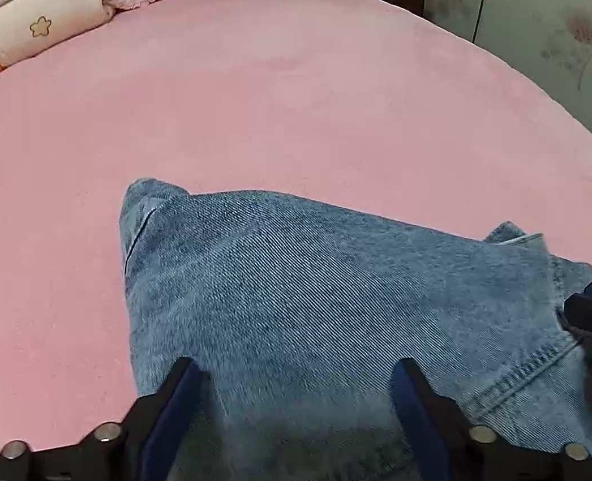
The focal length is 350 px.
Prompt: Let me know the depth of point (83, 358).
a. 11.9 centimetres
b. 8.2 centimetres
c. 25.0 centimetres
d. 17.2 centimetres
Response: d. 17.2 centimetres

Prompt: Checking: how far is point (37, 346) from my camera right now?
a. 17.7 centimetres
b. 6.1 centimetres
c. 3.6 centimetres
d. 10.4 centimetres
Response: a. 17.7 centimetres

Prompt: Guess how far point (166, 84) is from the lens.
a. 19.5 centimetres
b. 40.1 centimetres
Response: b. 40.1 centimetres

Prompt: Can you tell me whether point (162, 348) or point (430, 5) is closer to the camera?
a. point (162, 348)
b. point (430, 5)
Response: a. point (162, 348)

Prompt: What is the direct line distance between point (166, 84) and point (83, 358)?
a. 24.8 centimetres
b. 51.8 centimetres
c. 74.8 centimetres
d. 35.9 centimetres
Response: d. 35.9 centimetres

